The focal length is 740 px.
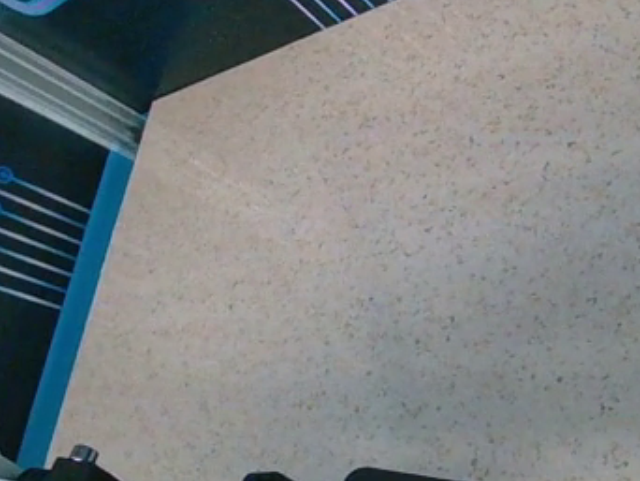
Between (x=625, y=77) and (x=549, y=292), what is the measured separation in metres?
0.13

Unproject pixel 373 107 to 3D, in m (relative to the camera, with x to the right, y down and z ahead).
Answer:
(0.040, -0.098, 0.548)

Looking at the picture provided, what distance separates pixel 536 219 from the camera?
0.41 meters

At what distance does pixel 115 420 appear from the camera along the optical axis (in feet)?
2.06

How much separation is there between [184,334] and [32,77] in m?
0.35

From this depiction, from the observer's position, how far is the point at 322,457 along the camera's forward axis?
45.0cm

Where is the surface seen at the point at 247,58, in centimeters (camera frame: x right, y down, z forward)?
(-6.6, -16.9, 70.3)

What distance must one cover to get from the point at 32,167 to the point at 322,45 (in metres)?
0.36

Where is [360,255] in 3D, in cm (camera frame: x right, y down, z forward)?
(2.8, 1.0, 49.6)

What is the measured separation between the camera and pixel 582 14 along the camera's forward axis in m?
0.44

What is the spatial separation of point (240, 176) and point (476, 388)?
319 millimetres

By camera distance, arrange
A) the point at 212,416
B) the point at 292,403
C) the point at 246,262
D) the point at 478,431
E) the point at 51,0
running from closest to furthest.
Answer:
1. the point at 478,431
2. the point at 292,403
3. the point at 212,416
4. the point at 246,262
5. the point at 51,0

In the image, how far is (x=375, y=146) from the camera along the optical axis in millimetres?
529

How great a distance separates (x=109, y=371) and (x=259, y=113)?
0.26 meters

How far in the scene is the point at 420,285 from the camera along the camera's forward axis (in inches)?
17.65

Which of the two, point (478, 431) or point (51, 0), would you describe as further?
point (51, 0)

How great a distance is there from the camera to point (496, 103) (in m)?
0.46

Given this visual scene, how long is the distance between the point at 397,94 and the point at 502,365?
0.23 meters

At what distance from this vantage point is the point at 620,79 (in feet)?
1.32

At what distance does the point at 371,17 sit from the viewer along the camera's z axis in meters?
0.59

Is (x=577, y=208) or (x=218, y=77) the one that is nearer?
(x=577, y=208)

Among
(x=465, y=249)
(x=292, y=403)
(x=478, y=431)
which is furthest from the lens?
(x=292, y=403)

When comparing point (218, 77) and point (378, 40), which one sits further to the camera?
point (218, 77)
